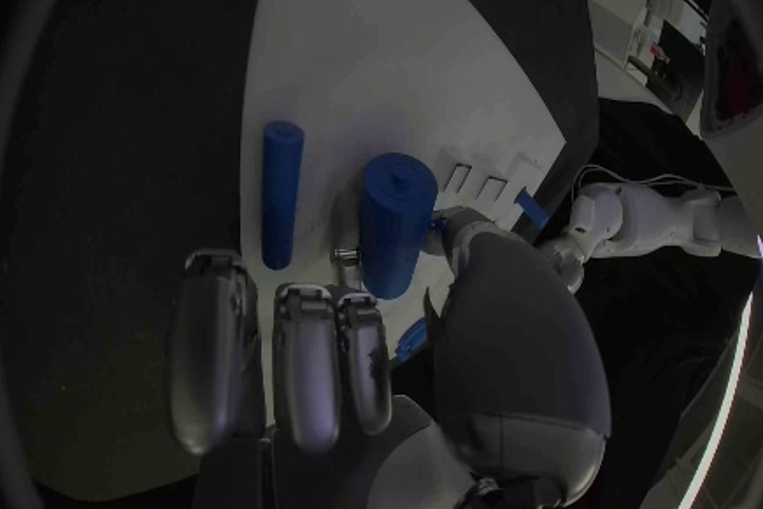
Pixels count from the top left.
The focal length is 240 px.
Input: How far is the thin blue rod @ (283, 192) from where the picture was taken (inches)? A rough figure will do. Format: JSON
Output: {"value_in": 3}
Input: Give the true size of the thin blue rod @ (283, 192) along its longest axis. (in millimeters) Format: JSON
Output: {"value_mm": 52}
